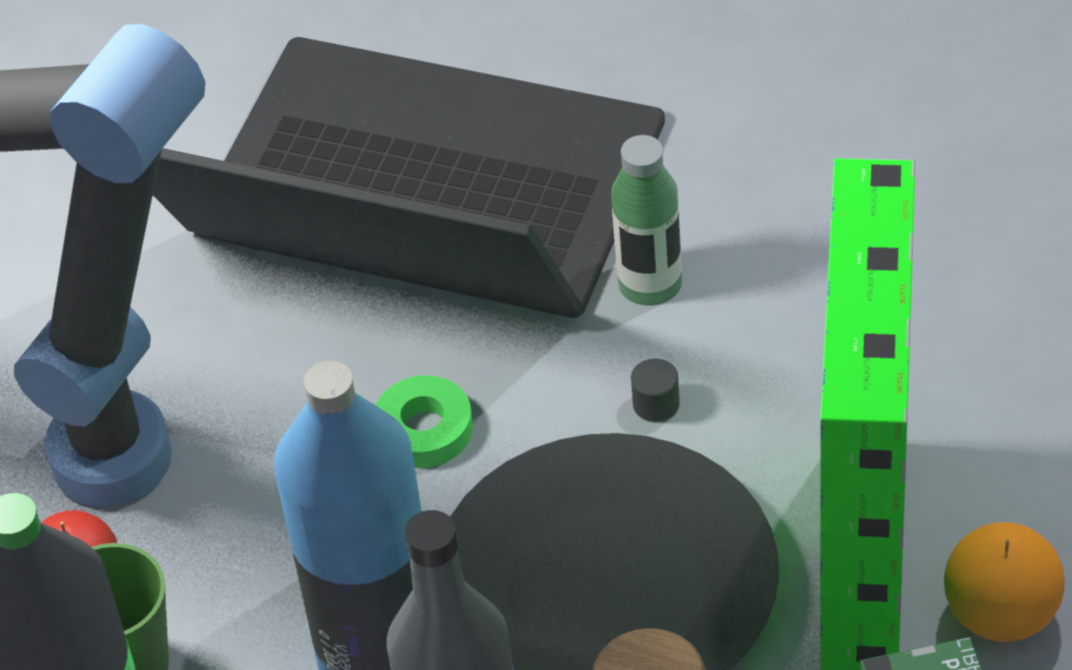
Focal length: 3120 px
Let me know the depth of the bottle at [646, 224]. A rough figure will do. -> Close to 2.3 m.
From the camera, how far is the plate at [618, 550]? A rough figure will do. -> Roughly 2.2 m.
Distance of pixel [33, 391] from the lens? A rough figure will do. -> About 2.2 m from the camera.
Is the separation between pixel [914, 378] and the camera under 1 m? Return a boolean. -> false
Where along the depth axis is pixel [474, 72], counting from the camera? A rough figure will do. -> 2.5 m from the camera.
